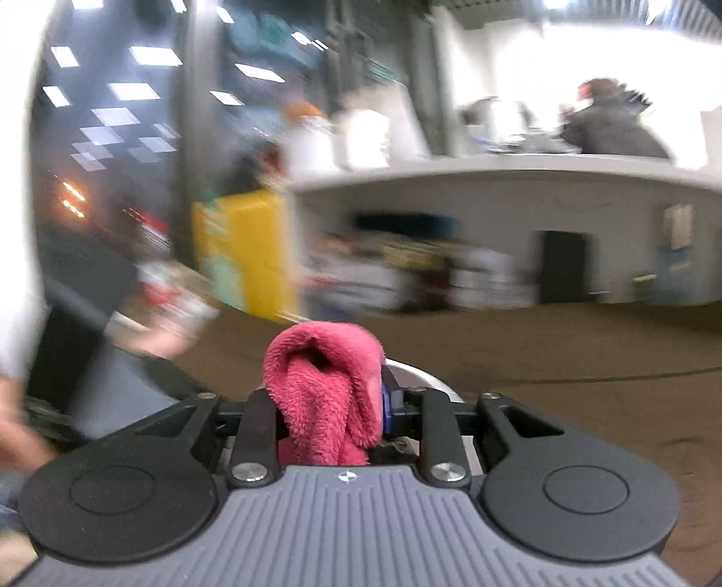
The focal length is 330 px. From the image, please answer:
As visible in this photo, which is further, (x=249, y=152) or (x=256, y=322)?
(x=249, y=152)

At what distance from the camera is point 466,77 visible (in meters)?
2.196

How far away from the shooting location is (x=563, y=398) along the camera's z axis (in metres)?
0.243

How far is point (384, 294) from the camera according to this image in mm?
434

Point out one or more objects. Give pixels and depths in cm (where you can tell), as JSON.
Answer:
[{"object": "person", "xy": [613, 122]}, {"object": "cloth", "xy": [325, 384], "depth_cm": 9.2}, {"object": "yellow box", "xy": [244, 253], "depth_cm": 56.1}]

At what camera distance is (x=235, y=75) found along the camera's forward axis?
3.332ft

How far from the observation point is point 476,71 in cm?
229.4

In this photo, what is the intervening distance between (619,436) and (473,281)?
29.7 centimetres

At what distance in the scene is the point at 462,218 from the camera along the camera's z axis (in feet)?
1.664

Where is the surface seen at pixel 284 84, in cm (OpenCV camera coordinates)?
(-28.2, -90.2, 121.2)

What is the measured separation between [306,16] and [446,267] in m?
1.545

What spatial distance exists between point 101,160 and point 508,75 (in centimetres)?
294.7

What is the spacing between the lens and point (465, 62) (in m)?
2.161

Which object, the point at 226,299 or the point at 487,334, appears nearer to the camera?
the point at 487,334

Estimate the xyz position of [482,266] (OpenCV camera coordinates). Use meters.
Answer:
(0.181, -0.041, 0.435)

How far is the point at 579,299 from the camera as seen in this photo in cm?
30.2

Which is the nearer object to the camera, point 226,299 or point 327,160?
point 327,160

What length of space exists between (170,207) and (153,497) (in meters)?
1.113
